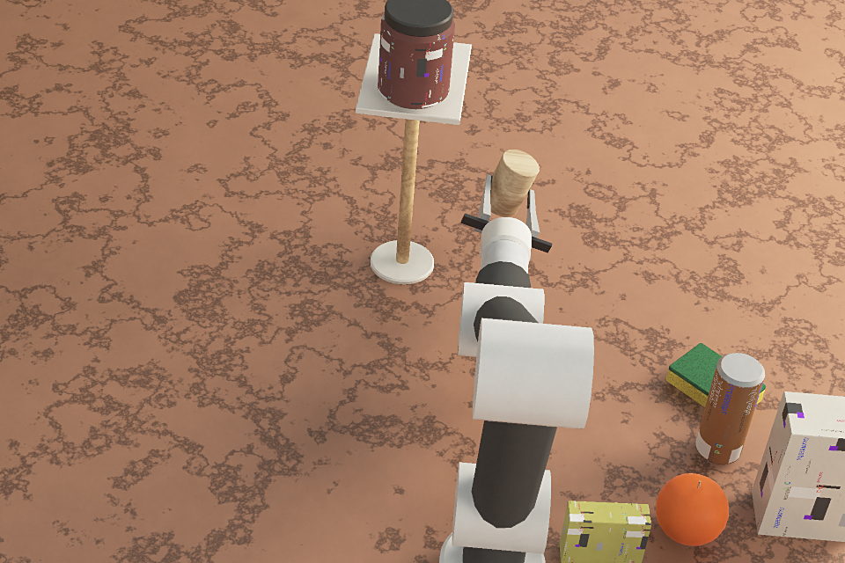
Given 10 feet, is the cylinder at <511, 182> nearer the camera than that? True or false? True.
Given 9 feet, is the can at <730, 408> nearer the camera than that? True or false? True.
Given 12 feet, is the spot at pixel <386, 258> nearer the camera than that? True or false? True.
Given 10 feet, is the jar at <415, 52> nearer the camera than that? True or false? True.
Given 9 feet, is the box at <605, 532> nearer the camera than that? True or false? True.
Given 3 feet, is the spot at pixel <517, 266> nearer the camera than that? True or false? False.
